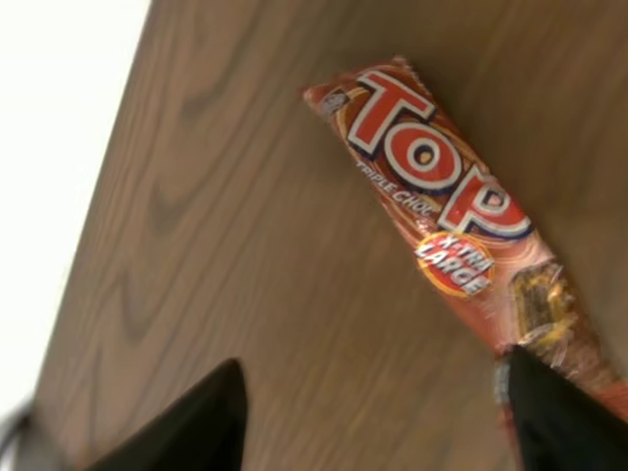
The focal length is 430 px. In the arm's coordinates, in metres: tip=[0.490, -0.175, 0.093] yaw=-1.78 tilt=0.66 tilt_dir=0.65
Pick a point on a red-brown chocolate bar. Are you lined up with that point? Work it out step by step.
Red-brown chocolate bar: pixel (489, 266)
Where the gripper would land, going straight down: (479, 315)
Error right in the picture ≈ 0.006 m
Error up in the picture ≈ 0.021 m
Picture right, in the arm's axes = (cos(yaw), sin(yaw)) = (cos(-1.78), sin(-1.78)) = (-0.208, -0.978)
Picture up, in the arm's axes = (-sin(yaw), cos(yaw)) = (0.978, -0.208)
Move = error right × picture right + error up × picture up = 0.006 × (-0.208, -0.978) + 0.021 × (0.978, -0.208) = (0.019, -0.010) m
New position = tip + move = (0.490, -0.175) + (0.019, -0.010) = (0.509, -0.185) m
Length of the move = √(0.019² + (-0.010)²) = 0.021 m
Lined up (within 0.02 m)? 0.021 ≥ 0.02, so no
